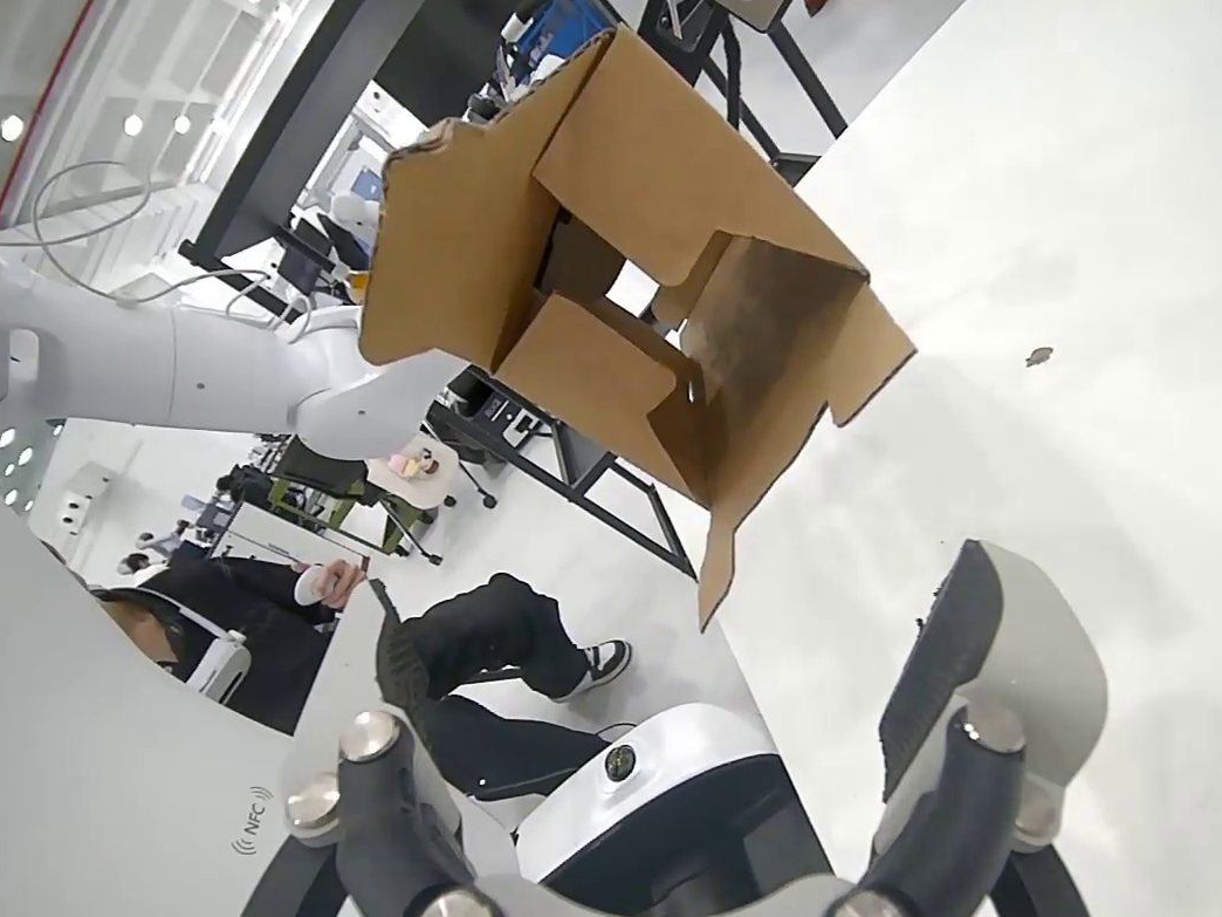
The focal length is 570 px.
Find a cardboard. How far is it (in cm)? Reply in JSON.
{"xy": [510, 226], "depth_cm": 10.8}
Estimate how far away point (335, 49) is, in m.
0.65
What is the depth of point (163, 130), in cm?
393.5
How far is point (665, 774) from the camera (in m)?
0.62
